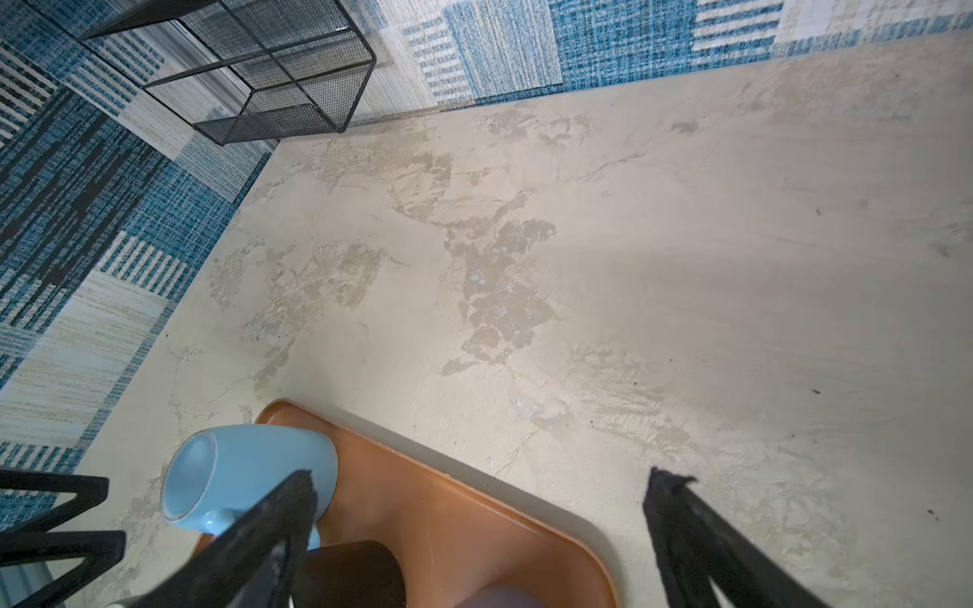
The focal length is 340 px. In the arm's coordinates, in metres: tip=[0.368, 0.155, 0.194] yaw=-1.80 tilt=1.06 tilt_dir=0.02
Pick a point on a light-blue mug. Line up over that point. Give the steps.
Light-blue mug: at (231, 463)
Going straight down, the gripper lands at: (580, 508)
Error right in the picture ~ -0.231 m
Error up in the picture ~ 0.028 m
Picture right, in the arm's axes = (cos(yaw), sin(yaw)) = (cos(-1.80), sin(-1.80)) = (-0.227, -0.974)
Picture up, in the arm's axes = (-sin(yaw), cos(yaw)) = (0.974, -0.227)
Move = error right * picture right + error up * picture up = -0.231 * (-0.227, -0.974) + 0.028 * (0.974, -0.227) = (0.080, 0.219) m
New position = tip + move = (0.368, 0.155) + (0.080, 0.219) = (0.448, 0.374) m
Length of the move = sqrt(0.080**2 + 0.219**2) = 0.233 m
Lined up before the move (within 0.02 m)? 0.233 >= 0.02, so no
